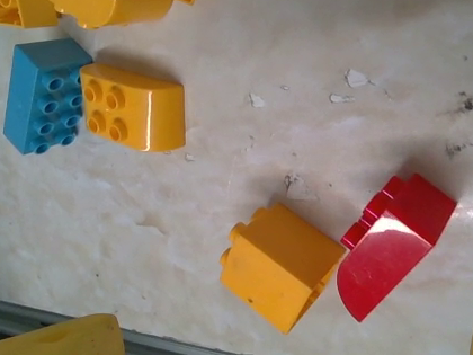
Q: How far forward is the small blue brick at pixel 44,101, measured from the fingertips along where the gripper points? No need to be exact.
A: The forward distance from the fingertips along the tool axis to the small blue brick at pixel 44,101 is 6in.
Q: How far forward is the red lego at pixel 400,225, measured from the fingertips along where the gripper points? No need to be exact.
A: The forward distance from the fingertips along the tool axis to the red lego at pixel 400,225 is 2in.
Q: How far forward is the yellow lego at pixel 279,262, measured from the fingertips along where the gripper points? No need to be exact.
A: The forward distance from the fingertips along the tool axis to the yellow lego at pixel 279,262 is 3in.
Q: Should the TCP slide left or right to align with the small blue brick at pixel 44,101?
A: To line up with the small blue brick at pixel 44,101, the gripper must shift left.
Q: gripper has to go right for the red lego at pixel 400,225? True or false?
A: True
